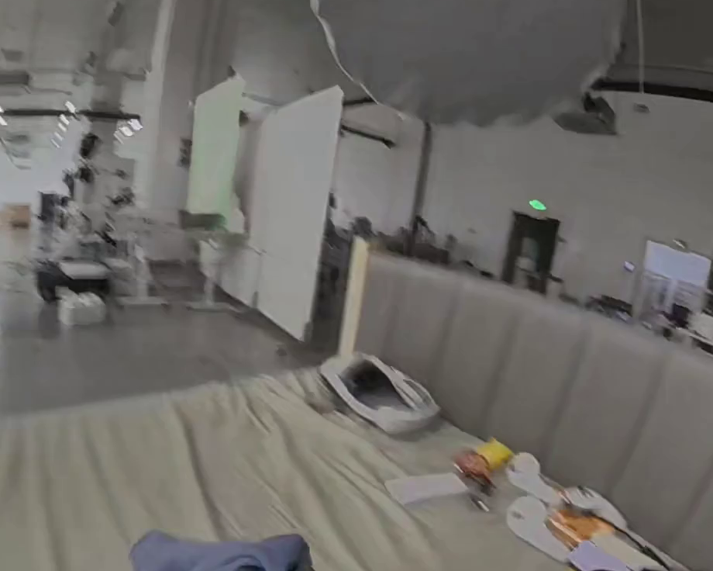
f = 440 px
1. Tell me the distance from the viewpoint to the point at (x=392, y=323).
It's 1.138 m away.
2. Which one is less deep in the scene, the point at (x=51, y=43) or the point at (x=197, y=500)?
The point at (x=197, y=500) is the nearer one.
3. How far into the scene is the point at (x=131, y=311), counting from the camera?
Depth: 3.376 m.
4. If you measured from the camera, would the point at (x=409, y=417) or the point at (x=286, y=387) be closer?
The point at (x=409, y=417) is in front.
